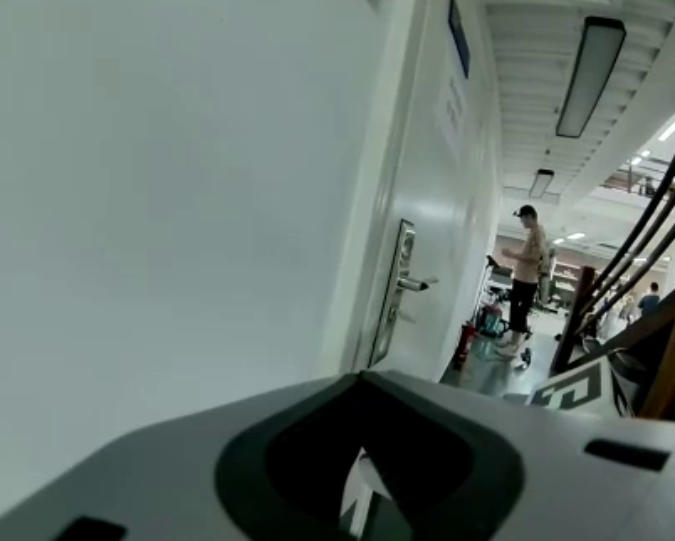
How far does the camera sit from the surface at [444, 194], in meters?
0.67 meters.
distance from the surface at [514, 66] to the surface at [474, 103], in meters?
1.07 meters.
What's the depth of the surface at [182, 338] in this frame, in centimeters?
18 centimeters.
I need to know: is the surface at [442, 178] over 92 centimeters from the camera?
Nope.
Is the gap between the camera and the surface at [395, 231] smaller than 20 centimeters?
Nope.
